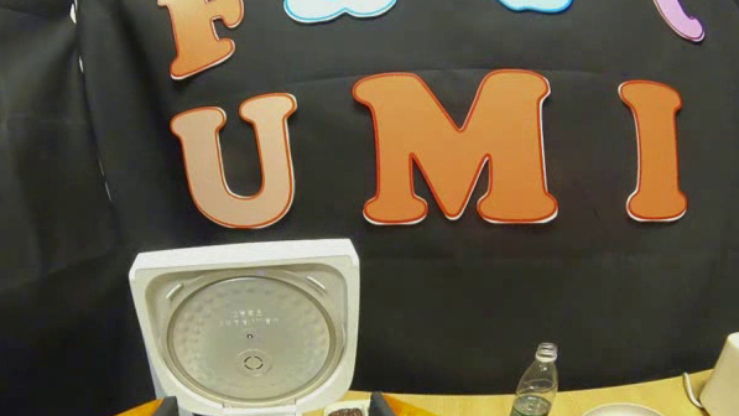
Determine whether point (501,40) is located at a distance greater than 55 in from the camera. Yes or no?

No.

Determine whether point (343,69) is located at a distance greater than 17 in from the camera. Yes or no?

Yes.

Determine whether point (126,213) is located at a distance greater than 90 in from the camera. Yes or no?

No.

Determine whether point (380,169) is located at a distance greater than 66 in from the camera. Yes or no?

No.

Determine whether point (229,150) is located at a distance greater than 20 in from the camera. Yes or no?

Yes.

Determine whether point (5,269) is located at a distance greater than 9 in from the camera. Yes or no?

Yes.

